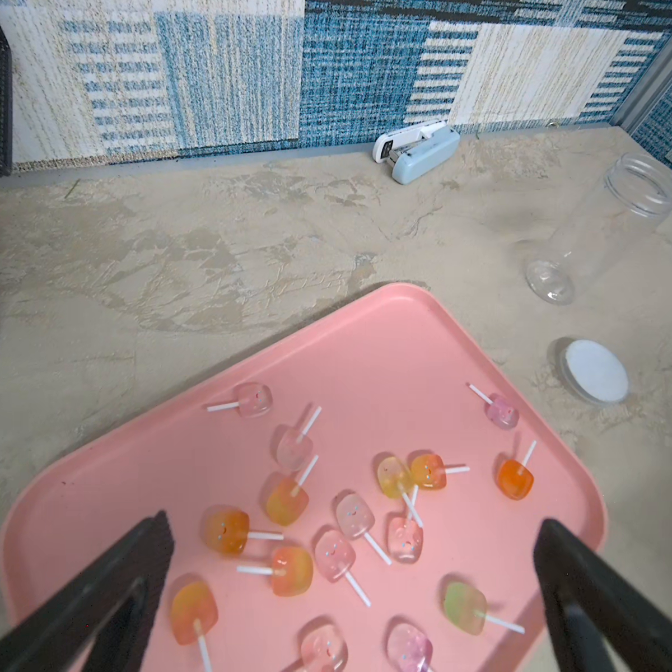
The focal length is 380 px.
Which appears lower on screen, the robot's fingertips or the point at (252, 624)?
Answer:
The point at (252, 624)
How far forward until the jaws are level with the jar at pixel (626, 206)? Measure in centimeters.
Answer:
Approx. 22.6 cm
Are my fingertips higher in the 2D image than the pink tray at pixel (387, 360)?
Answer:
No
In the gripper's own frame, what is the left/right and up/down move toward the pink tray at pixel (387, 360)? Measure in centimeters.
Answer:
2.6 cm right, then 6.3 cm down
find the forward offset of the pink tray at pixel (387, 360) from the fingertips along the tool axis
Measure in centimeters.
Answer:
Approx. 18.2 cm
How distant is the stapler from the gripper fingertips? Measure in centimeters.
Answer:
Approx. 39.3 cm
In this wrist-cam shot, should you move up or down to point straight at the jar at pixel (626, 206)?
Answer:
Up
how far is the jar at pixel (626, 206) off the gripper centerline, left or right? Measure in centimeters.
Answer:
20.5 cm right
